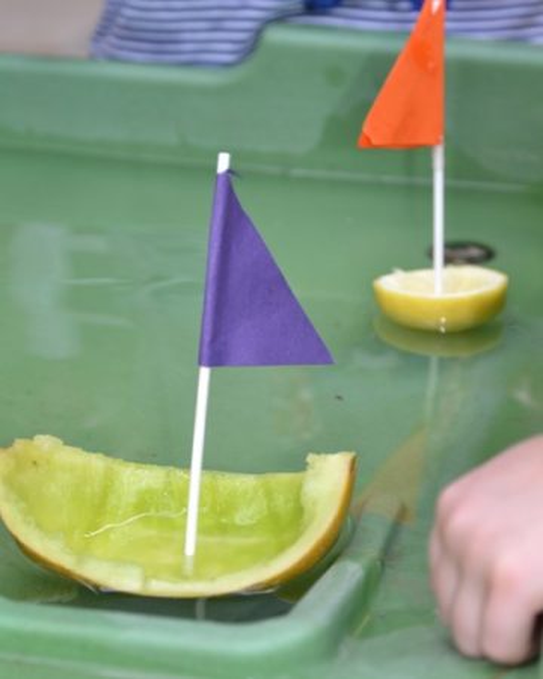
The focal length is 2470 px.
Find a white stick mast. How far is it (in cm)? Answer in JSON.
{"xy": [199, 432], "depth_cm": 93.3}
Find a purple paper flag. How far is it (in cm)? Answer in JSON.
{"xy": [249, 298], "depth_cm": 92.5}
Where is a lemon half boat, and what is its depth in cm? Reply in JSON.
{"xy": [445, 307], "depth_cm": 119.8}
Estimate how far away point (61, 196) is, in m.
1.418
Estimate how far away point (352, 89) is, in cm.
145.5
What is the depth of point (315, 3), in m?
1.498
